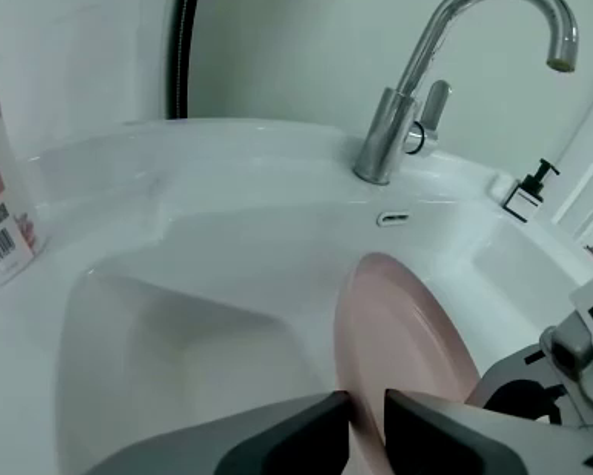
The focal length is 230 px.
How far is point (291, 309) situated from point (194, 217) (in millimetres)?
142

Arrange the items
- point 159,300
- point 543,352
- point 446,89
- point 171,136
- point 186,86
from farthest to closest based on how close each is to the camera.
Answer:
1. point 186,86
2. point 446,89
3. point 171,136
4. point 159,300
5. point 543,352

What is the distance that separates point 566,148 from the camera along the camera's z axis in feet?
2.22

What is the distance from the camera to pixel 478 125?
49.7 cm

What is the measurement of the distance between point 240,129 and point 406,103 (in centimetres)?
17.3

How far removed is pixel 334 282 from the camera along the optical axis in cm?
26.6

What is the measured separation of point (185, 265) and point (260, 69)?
323mm

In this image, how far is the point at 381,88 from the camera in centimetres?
40.2

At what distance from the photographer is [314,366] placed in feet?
0.73

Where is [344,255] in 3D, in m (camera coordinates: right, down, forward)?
(0.053, 0.020, 0.256)

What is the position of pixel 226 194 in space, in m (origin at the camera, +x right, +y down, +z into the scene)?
(-0.060, -0.037, 0.206)

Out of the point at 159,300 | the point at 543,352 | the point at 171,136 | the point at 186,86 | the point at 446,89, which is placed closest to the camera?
the point at 543,352

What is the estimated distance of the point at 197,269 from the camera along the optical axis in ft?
0.65

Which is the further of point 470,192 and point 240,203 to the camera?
point 470,192

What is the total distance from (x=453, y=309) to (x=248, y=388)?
12.42 inches

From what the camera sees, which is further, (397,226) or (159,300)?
(397,226)

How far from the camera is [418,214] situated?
274 mm

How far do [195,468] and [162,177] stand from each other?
232 mm

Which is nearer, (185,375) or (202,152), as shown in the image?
(185,375)

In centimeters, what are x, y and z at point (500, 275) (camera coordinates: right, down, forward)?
(38.9, 6.3, 33.5)

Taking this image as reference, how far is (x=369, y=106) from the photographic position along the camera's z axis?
1.379 ft

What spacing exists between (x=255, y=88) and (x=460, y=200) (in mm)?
368

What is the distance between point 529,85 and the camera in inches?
17.02
